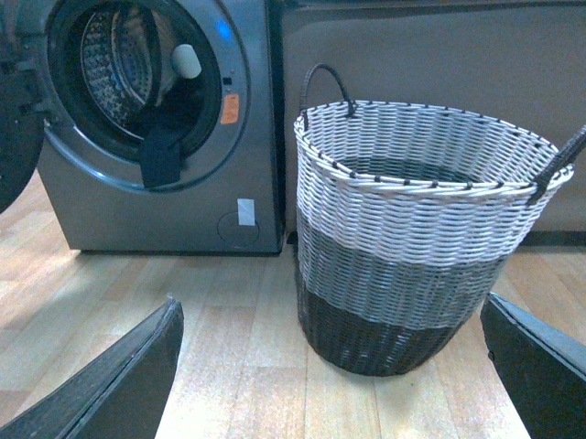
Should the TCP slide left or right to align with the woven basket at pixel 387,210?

Right

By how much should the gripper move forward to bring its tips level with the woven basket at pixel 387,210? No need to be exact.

37 cm

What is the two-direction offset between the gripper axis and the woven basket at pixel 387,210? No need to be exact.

Right 12 cm, down 16 cm

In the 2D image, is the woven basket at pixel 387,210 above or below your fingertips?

Above

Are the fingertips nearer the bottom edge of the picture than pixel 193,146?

Yes

